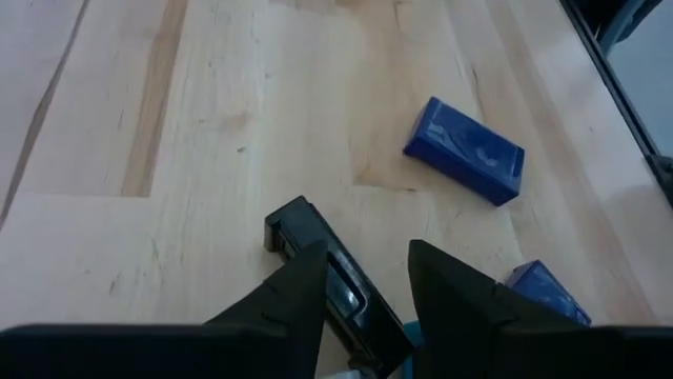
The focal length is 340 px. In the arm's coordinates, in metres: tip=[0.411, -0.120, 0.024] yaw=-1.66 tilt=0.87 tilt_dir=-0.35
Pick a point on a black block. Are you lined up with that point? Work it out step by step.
Black block: pixel (335, 283)
Going straight down, the gripper lands at: (359, 261)
Offset right in the picture: about -0.008 m
Offset up in the picture: about -0.009 m
Picture right, in the arm's axes = (cos(yaw), sin(yaw)) = (cos(-1.66), sin(-1.66)) = (-0.089, -0.996)
Picture up, in the arm's axes = (-sin(yaw), cos(yaw)) = (0.996, -0.089)
Move = offset right * picture right + offset up * picture up = -0.008 * (-0.089, -0.996) + (-0.009) * (0.996, -0.089) = (-0.008, 0.009) m
New position = tip + move = (0.411, -0.120) + (-0.008, 0.009) = (0.403, -0.111) m
Length of the move = sqrt((-0.008)^2 + 0.009^2) = 0.012 m
Lined up (within 0.02 m)? 0.012 < 0.02, so yes
